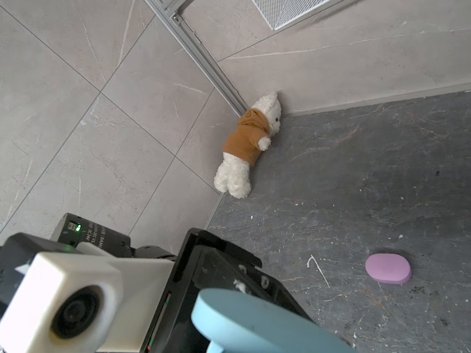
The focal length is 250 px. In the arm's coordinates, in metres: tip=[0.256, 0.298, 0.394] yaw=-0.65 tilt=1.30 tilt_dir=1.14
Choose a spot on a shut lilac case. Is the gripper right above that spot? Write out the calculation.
Shut lilac case: pixel (387, 269)
Going straight down, the gripper lands at: (225, 335)
Gap right in the image ≈ 0.044 m
Gap up in the image ≈ 0.157 m
Image right, in the arm's axes = (cos(yaw), sin(yaw)) = (cos(-0.65), sin(-0.65)) = (0.796, -0.605)
Image up, in the arm's axes = (-sin(yaw), cos(yaw)) = (0.605, 0.796)
Move = gap right * image right + gap up * image up = 0.044 * (0.796, -0.605) + 0.157 * (0.605, 0.796) = (0.130, 0.098) m
New position = tip + move = (0.256, 0.298) + (0.130, 0.098) = (0.386, 0.396) m
Length of the move = sqrt(0.130^2 + 0.098^2) = 0.163 m
Lined up (within 0.02 m)? 0.163 >= 0.02, so no
